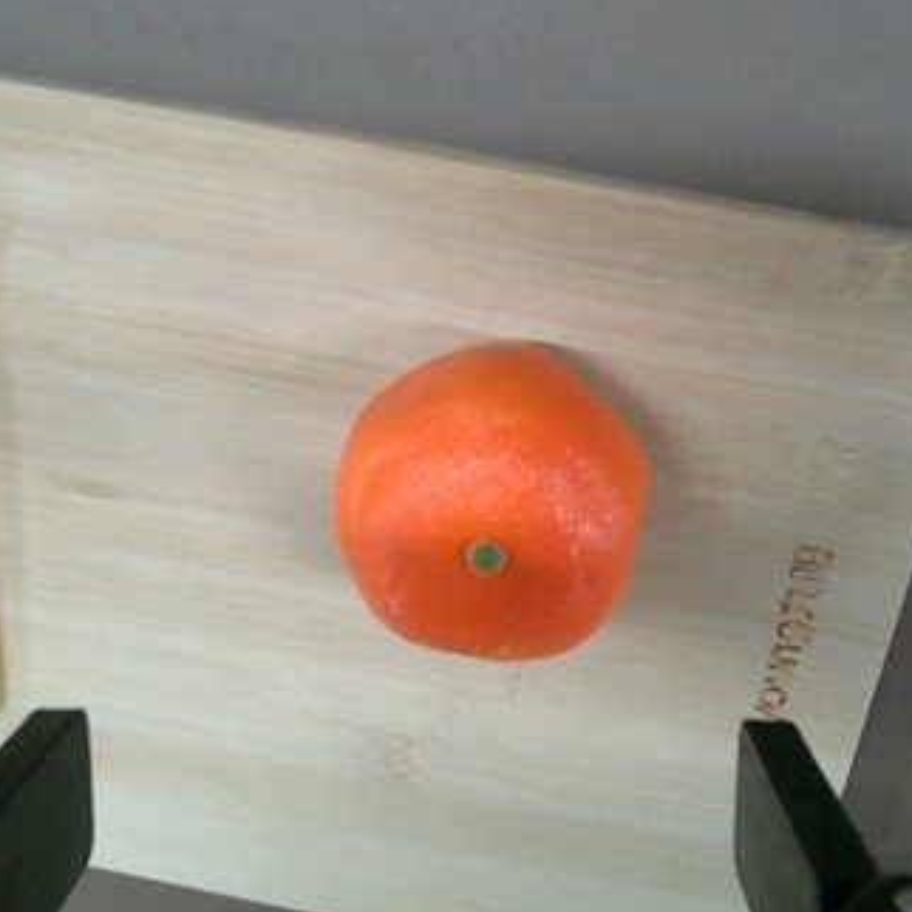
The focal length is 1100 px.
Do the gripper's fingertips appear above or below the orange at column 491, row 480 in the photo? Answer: below
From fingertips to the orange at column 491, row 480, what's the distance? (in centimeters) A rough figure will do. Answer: 9 centimeters
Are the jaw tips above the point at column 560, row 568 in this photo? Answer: no
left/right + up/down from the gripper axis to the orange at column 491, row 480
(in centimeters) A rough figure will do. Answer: 1 centimeter right, 3 centimeters up
